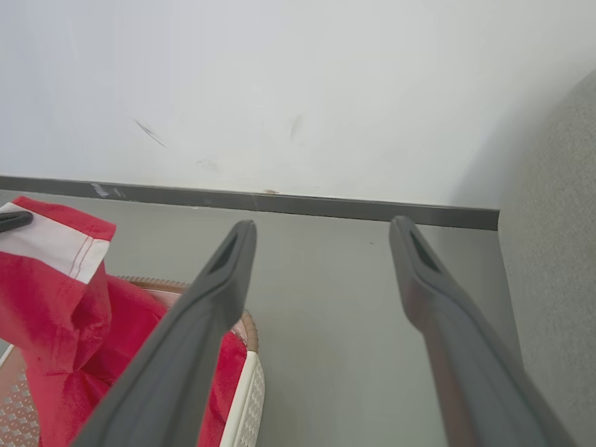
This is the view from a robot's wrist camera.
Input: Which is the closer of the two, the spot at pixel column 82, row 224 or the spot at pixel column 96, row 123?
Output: Between the spot at pixel column 82, row 224 and the spot at pixel column 96, row 123, the lens is nearest to the spot at pixel column 82, row 224.
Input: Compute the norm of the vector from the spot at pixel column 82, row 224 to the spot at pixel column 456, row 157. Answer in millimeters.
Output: Straight-line distance, the spot at pixel column 82, row 224 to the spot at pixel column 456, row 157: 429 millimetres.
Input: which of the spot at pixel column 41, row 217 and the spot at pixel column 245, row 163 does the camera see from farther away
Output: Of the spot at pixel column 41, row 217 and the spot at pixel column 245, row 163, the one sitting further away is the spot at pixel column 245, row 163.
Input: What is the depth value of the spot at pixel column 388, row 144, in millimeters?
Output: The distance between the lens and the spot at pixel column 388, row 144 is 454 millimetres.
